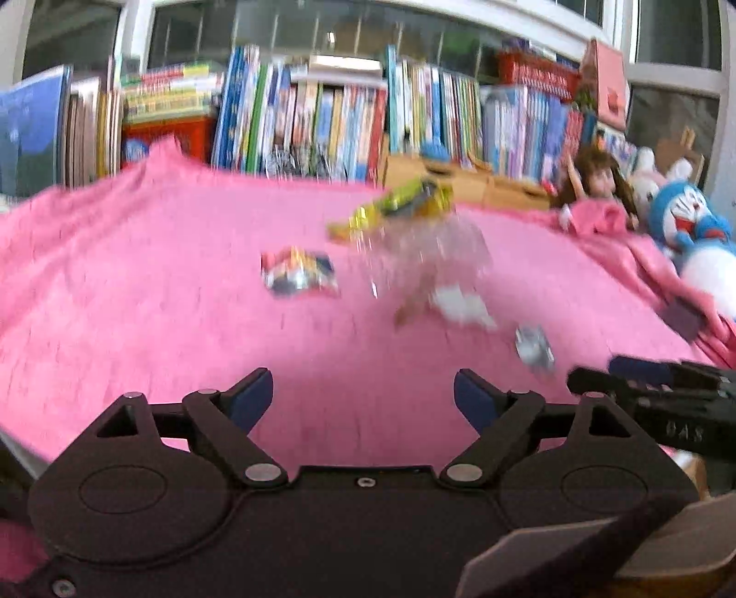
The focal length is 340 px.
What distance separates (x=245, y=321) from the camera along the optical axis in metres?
0.26

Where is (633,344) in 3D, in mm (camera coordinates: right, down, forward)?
(320, 64, 318)

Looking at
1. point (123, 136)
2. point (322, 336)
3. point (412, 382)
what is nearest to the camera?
point (412, 382)

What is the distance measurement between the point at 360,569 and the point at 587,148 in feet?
2.86

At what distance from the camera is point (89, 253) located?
12.14 inches

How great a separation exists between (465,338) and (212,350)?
8.08 inches

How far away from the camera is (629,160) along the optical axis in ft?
2.09

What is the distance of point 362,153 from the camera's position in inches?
27.30

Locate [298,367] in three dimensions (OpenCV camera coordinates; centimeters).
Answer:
(-4.6, 5.3, 23.0)

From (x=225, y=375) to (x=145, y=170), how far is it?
1.697ft

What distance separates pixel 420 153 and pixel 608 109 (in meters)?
0.53

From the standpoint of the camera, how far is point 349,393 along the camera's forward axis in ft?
0.71

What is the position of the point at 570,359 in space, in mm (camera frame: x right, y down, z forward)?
(191, 65, 278)

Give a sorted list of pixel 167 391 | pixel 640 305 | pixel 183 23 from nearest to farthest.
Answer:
pixel 167 391 → pixel 640 305 → pixel 183 23

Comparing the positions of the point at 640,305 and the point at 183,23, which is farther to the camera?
the point at 183,23

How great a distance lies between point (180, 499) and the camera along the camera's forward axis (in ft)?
0.15

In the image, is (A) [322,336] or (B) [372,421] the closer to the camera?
(B) [372,421]

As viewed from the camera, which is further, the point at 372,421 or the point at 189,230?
the point at 189,230

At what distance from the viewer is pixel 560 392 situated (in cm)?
23.7

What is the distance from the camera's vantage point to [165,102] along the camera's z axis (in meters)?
0.55

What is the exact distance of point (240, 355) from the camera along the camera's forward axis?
9.05 inches

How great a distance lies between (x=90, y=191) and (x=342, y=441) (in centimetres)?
49.6

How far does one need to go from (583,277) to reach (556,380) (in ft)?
1.00
